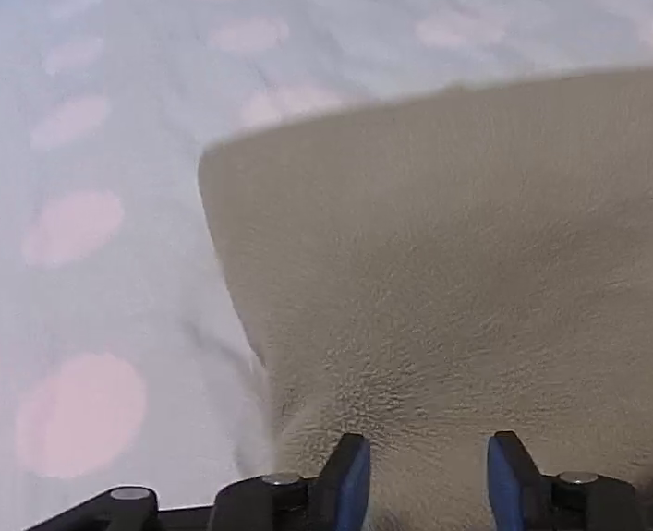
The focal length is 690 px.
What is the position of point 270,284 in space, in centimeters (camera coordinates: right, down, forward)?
(-2.1, 0.7, 25.6)

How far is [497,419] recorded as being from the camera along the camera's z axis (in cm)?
21.3

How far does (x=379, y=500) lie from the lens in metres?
0.20

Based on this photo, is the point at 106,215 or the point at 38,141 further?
the point at 38,141

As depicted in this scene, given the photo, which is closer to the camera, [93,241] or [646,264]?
[646,264]

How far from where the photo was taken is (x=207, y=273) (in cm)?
37.7

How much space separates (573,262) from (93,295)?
10.34 inches

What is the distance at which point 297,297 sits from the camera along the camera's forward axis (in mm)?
246

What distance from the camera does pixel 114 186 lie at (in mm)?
457

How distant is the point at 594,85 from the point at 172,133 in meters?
0.31

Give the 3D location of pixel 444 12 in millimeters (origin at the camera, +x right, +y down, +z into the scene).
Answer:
(100, -228, 586)

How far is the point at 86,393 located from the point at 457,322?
0.640 feet

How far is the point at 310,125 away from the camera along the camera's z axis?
31.2 centimetres

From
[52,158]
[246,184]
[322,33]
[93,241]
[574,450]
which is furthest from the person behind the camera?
[322,33]

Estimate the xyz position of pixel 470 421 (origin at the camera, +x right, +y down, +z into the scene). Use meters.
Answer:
(0.045, 0.050, 0.213)

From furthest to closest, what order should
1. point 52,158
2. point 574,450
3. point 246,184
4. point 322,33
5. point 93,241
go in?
1. point 322,33
2. point 52,158
3. point 93,241
4. point 246,184
5. point 574,450

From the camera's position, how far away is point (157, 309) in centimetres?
36.1

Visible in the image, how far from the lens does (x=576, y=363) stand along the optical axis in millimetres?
219

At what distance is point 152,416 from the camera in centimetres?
31.0

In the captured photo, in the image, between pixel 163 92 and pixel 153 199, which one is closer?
pixel 153 199

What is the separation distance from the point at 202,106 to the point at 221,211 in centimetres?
24.8

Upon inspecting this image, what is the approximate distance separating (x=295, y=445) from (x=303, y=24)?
1.554ft

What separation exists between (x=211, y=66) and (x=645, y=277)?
43.2 cm
